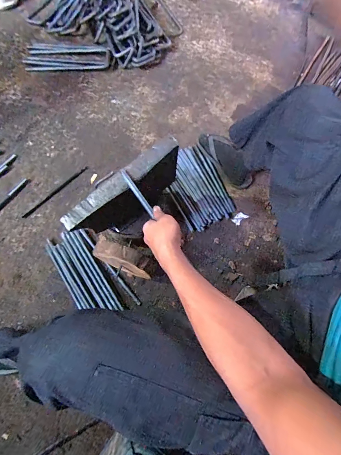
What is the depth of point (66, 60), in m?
1.20
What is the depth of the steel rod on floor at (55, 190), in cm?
96.4
